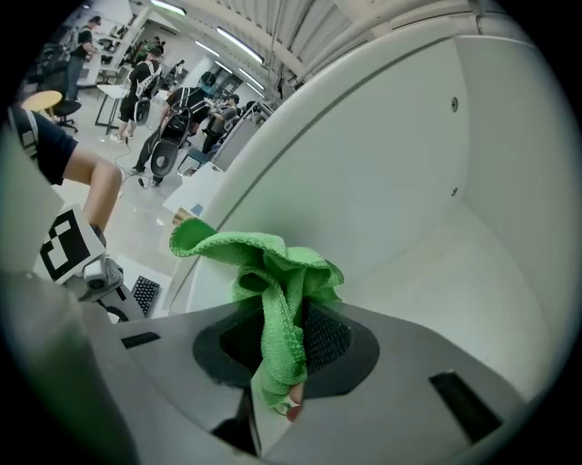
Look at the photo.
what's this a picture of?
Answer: a wide, round-edged wrist view of a gripper with a green cloth, next to a big white curved surface, with people working in a room behind.
What is the distance between the camera and the green cloth at (272, 272)? Answer in a sentence.
Answer: The camera is 9.5 cm from the green cloth at (272, 272).
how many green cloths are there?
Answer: there's one green cloth.
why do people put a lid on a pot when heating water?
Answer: it keeps the heat in so the water boils faster.
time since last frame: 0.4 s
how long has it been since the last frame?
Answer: 0.4 seconds
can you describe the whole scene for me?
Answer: a gripper is holding a bunched-up green cloth in front of a large smooth white surface. off to the left there's a bright indoor workspace with several people, some tables and chairs, and long ceiling lights. a black and white square marker and someone's bare arm are also visible on the left.
